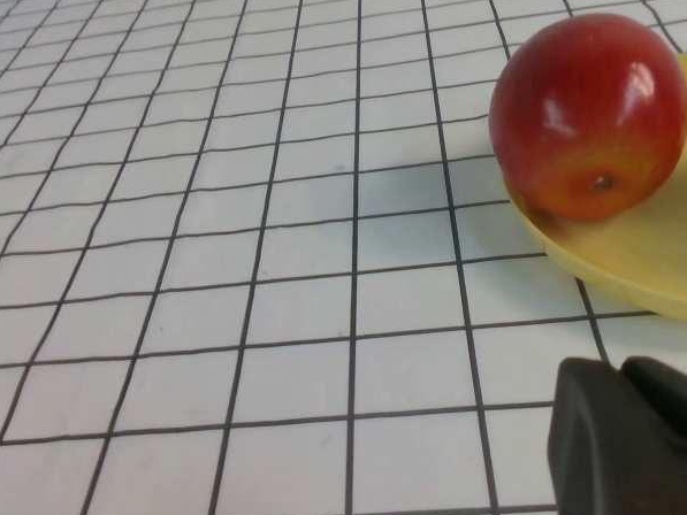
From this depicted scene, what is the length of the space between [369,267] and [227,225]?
3.47 inches

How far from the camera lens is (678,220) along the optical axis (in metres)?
0.31

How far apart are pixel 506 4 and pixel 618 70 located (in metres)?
0.26

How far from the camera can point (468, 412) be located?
25.7 cm

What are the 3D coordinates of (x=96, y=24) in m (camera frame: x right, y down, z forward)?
(-0.217, -0.205, 0.617)

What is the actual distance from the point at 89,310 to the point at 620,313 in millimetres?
241

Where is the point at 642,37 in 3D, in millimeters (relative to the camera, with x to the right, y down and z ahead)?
(117, -86, 276)

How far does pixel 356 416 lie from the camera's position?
0.26 m

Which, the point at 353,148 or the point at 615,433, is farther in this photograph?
the point at 353,148

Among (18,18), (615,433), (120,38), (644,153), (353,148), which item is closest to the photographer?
(615,433)

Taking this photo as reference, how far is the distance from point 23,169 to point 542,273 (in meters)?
0.33

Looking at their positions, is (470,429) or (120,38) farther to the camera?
(120,38)

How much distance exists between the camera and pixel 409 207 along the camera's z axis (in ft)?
1.16

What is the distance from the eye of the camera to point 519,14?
1.604ft

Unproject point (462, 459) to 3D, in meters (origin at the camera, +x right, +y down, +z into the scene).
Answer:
(0.041, 0.071, 0.243)

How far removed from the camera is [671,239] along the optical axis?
302 millimetres

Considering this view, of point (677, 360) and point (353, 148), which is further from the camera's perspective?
point (353, 148)

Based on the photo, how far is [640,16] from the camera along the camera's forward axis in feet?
1.50

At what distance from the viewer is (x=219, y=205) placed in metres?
0.38

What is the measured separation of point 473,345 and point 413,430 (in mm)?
46

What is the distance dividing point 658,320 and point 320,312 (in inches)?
5.43

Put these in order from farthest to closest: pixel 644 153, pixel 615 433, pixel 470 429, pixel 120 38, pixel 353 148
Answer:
pixel 120 38, pixel 353 148, pixel 644 153, pixel 470 429, pixel 615 433

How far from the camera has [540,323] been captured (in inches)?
11.10
